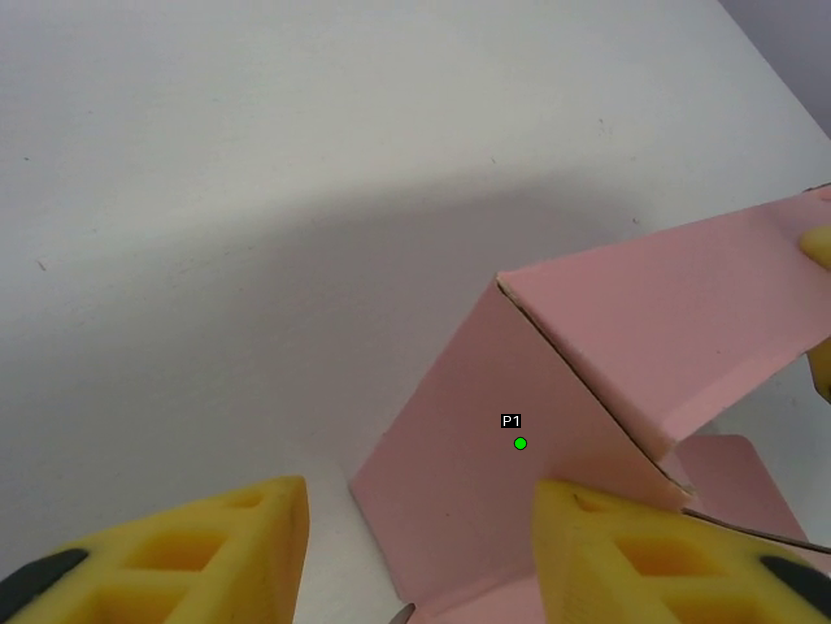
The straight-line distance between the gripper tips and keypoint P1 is two centimetres.
